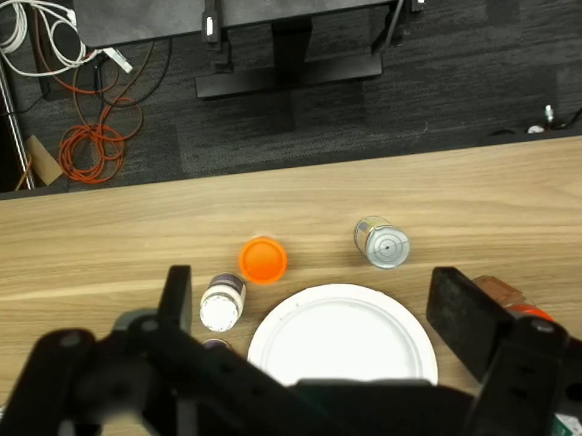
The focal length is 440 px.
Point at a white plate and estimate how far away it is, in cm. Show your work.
Position in the image: (340, 333)
Edge pixels: (254, 335), (426, 333)
Size in the image = √((426 - 254)² + (335 - 333)²) = 172 px
Actual size ≈ 19.7 cm
Depth = focal length × actual size / size in the image = 440 × 19.7 / 172 = 50.4 cm
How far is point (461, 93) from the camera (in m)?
1.44
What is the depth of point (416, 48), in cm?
144.6
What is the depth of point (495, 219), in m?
0.50
